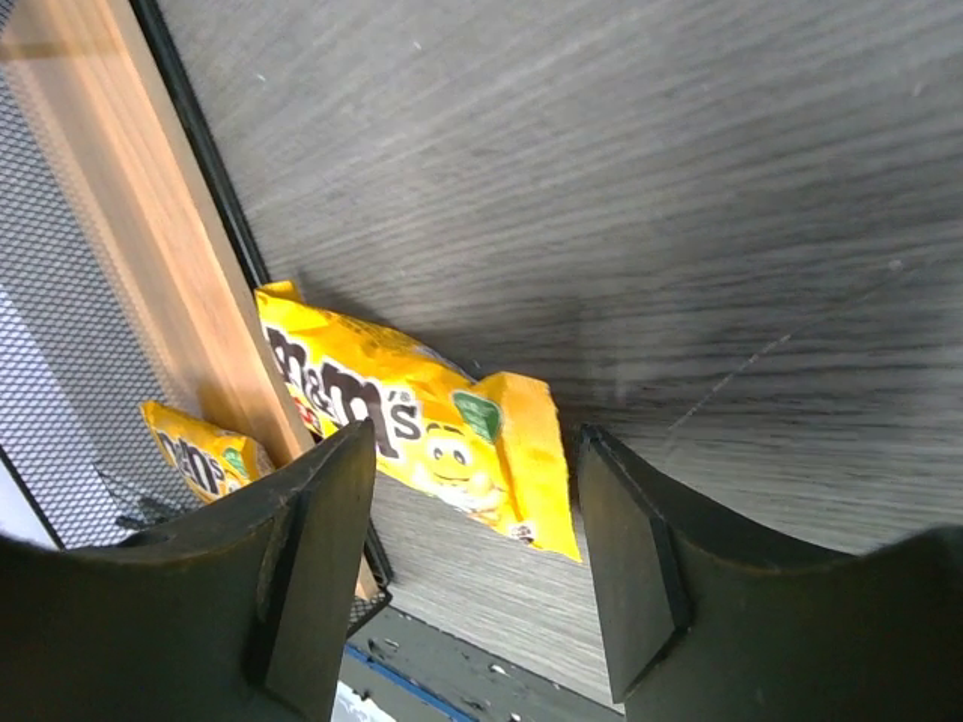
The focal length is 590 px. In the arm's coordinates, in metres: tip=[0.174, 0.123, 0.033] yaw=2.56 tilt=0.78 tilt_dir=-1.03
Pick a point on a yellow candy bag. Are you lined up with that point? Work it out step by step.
Yellow candy bag: at (414, 429)
Going straight down, the gripper lands at: (472, 431)
Offset right in the image ≈ -0.019 m
Offset up in the image ≈ -0.008 m
Image right, in the arm's axes = (cos(yaw), sin(yaw)) = (cos(2.56), sin(2.56)) = (-0.836, 0.549)
Image up, in the arm's axes = (-sin(yaw), cos(yaw)) = (-0.549, -0.836)
Move = offset right · image right + offset up · image up = -0.019 · (-0.836, 0.549) + (-0.008) · (-0.549, -0.836) = (0.020, -0.004) m
Target = tip + move = (0.174, 0.123) + (0.020, -0.004) = (0.194, 0.119) m
Distance to move = √(0.020² + (-0.004)²) = 0.02040 m
Lined up (within 0.02 m)? 0.02040 ≥ 0.02, so no
